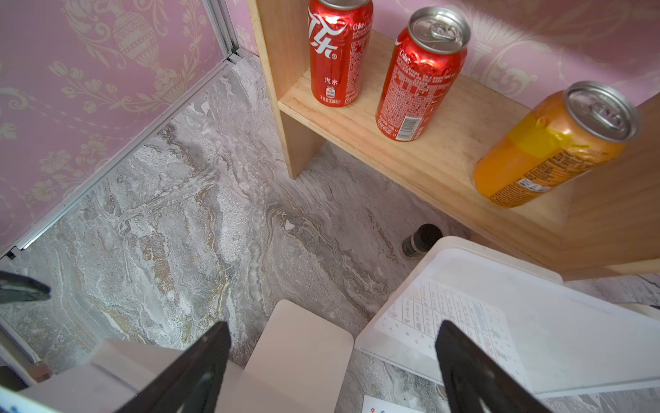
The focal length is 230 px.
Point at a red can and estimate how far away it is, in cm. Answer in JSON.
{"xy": [340, 19], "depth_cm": 21.0}
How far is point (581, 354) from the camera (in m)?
0.210
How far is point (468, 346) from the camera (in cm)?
7.8
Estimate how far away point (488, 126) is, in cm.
31.0
